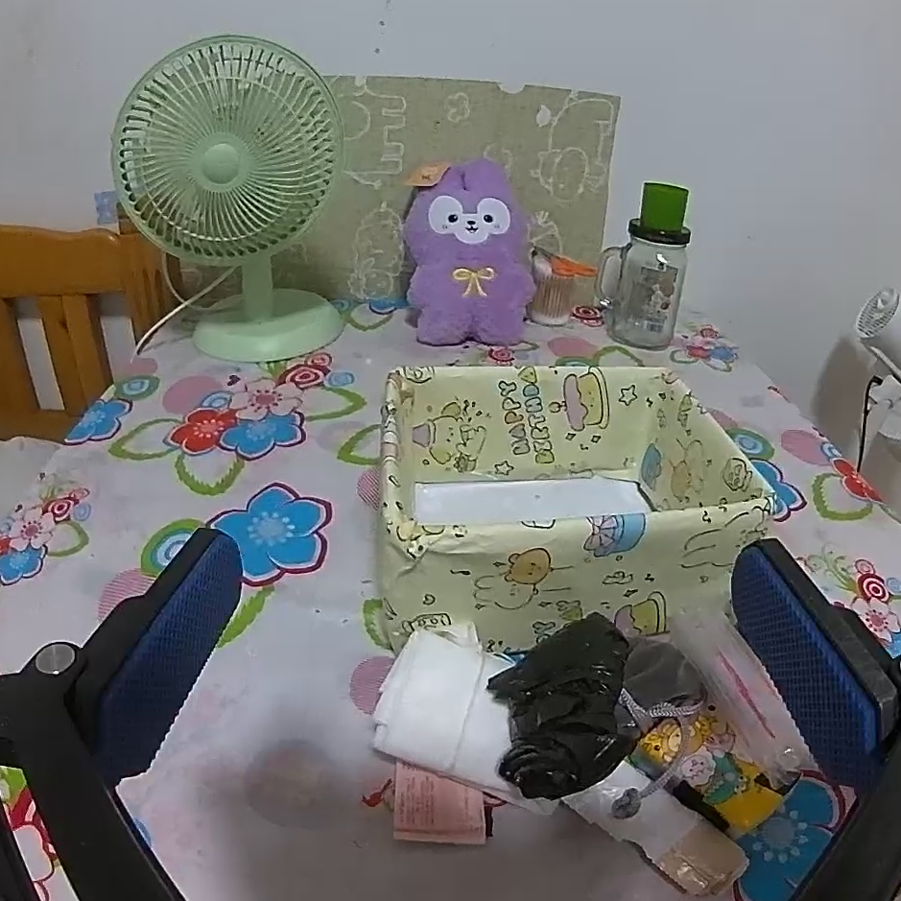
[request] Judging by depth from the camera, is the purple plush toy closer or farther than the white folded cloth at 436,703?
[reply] farther
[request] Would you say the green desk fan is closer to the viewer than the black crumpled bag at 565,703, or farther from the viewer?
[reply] farther
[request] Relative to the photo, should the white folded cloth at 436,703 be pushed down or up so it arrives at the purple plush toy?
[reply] up
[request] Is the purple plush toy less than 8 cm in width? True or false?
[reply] false
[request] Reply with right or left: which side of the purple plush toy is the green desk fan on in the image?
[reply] left
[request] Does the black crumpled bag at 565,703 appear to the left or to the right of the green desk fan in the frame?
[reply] right
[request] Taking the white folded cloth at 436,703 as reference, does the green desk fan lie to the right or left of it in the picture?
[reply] left
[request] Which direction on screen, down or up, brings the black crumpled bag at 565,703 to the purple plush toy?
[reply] up
